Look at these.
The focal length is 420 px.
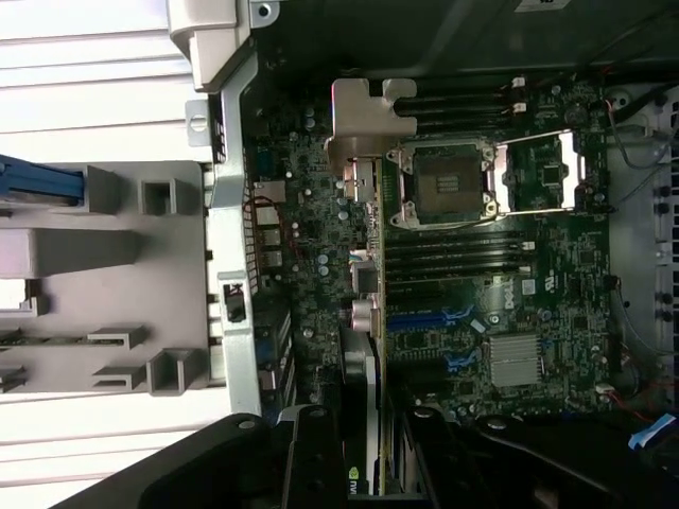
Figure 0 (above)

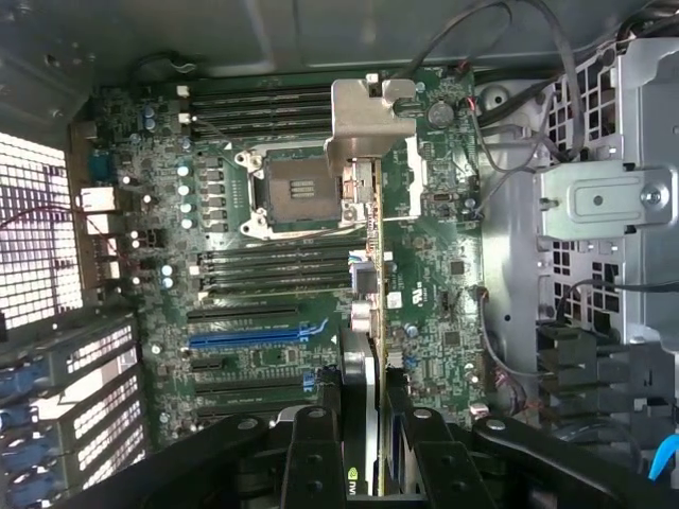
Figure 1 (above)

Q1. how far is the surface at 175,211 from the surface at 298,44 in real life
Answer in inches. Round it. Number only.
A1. 6

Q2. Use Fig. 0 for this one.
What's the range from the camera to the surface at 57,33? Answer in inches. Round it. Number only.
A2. 14

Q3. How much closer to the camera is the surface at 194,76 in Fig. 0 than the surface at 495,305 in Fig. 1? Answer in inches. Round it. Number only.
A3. 6

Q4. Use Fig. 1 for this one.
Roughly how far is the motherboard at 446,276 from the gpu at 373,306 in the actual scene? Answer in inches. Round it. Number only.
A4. 8

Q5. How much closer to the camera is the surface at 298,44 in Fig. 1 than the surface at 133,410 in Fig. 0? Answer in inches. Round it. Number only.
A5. 4

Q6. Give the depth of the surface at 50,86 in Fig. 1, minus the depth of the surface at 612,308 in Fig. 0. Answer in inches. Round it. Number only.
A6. -5

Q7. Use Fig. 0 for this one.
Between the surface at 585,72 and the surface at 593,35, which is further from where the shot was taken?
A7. surface at 585,72

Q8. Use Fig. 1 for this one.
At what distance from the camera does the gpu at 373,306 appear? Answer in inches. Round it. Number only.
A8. 6

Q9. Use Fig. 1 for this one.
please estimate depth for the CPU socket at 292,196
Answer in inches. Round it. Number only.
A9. 13

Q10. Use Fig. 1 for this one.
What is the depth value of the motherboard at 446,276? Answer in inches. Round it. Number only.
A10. 13

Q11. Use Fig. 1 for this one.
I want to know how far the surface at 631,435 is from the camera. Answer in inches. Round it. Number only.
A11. 11

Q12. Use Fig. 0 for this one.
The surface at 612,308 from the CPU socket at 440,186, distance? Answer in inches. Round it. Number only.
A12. 8

